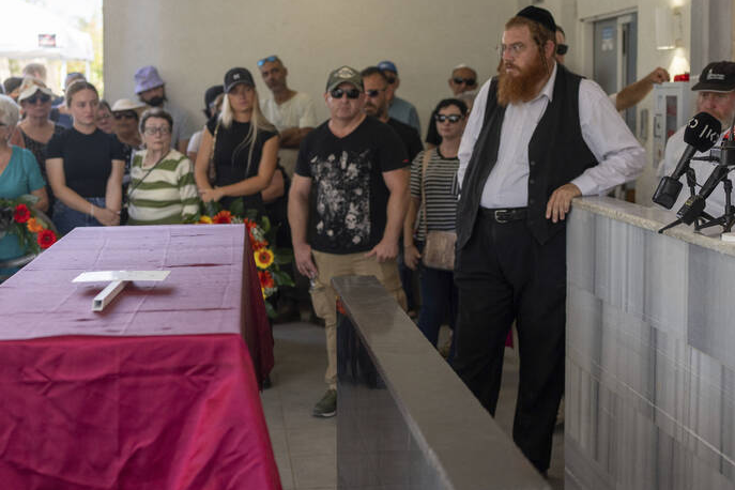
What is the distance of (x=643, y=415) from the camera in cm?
347

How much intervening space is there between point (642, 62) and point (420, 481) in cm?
553

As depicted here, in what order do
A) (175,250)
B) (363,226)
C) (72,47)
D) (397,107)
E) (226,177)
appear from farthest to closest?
(72,47) → (397,107) → (226,177) → (363,226) → (175,250)

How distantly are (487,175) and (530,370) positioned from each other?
748 millimetres

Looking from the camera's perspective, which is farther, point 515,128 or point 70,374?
point 515,128

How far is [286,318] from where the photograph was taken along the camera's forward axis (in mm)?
8084

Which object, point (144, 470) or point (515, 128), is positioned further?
point (515, 128)

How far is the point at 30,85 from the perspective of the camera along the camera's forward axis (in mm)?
7892

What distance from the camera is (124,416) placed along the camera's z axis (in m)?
2.48

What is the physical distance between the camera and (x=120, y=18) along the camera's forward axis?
10.2 metres

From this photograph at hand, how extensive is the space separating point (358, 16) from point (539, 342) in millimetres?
6616

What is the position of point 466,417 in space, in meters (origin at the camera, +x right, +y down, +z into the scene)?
(0.18, 0.31, 2.12)

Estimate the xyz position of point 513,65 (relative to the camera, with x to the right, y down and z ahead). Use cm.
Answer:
(54, -67, 430)

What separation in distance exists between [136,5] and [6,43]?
2.28 meters

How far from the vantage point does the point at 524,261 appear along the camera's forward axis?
4.28 metres

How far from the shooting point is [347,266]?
18.3 feet

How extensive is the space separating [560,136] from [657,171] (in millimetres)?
2940

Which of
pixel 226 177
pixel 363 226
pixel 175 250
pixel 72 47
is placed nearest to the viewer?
pixel 175 250

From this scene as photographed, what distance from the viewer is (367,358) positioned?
298 cm

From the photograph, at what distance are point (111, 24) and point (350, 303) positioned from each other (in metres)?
7.48

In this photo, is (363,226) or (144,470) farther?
(363,226)

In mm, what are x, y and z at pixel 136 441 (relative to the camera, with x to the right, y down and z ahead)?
(-486, 412, 2485)

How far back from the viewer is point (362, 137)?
557cm
